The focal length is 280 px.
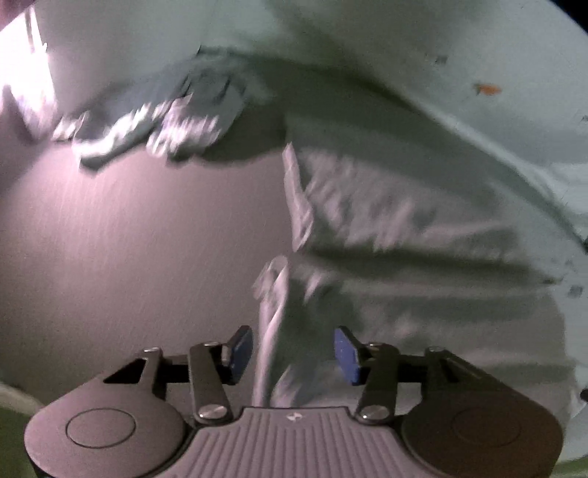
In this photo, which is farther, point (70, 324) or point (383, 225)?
point (383, 225)

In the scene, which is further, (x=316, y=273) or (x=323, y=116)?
(x=323, y=116)

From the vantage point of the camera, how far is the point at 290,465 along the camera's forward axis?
4.4 cm

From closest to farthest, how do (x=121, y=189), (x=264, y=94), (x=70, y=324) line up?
(x=70, y=324), (x=121, y=189), (x=264, y=94)

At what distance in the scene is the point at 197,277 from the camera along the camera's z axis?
0.771 feet

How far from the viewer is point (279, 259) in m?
0.260

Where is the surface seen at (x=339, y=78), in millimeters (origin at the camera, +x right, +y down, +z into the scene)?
(103, -430, 514)

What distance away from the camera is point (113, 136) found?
0.279m

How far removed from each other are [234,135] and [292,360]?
0.292m

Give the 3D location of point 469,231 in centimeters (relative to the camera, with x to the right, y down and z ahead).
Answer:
(25.1, -5.0, 33.5)

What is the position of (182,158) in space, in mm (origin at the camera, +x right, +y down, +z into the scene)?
(-138, -132, 298)

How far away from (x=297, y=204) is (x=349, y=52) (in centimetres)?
45.1

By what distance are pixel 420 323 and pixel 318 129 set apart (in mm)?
306

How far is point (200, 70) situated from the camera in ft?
0.994

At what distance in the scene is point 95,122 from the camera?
28.4 cm

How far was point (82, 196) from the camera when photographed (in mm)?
243

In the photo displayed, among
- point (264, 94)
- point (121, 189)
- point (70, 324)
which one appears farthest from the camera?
point (264, 94)

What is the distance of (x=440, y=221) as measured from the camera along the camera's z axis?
13.27 inches

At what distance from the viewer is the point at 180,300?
0.727ft

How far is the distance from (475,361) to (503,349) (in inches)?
2.51

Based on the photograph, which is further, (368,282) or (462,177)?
(462,177)

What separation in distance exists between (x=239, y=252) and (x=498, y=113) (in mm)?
644

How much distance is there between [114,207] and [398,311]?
317 mm
